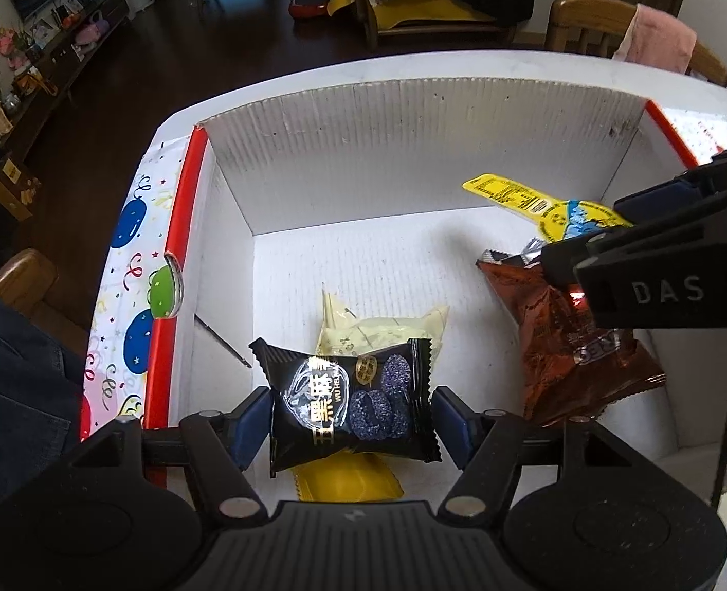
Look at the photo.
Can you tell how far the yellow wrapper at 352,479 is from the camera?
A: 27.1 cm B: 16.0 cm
B

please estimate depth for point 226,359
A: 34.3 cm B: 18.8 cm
B

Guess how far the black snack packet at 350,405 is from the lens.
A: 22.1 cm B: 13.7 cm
B

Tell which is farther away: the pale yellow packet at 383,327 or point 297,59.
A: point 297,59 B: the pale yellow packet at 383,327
A

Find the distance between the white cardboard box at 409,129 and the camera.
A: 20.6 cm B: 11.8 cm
A

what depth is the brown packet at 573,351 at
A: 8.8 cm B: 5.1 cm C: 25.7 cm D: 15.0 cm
D

